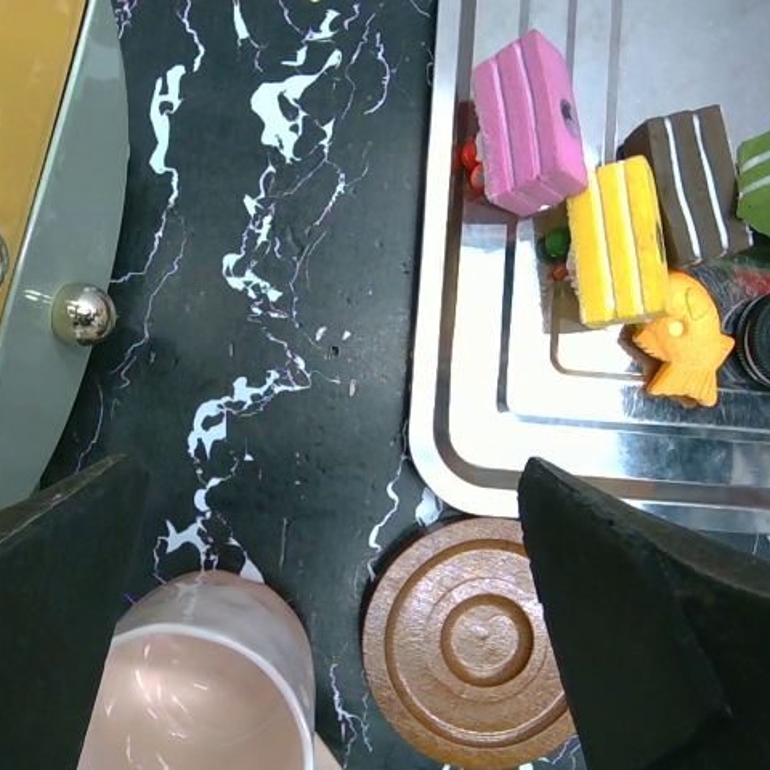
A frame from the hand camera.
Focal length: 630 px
Hey, is the sweets within 40 centimeters of your fingertips right now? (yes/no) -> yes
For alignment with the brown saucer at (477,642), what lateral step should the arm take (cm)? A rough figure will do. Just the number. Count right as positive. -> 6
The gripper tips — how far from the pink cup (cm)? A rough figure will do. Just the number. -> 17
how far ahead along the gripper direction is the brown saucer
Measure in cm. A rough figure will do. Just the number. -> 1
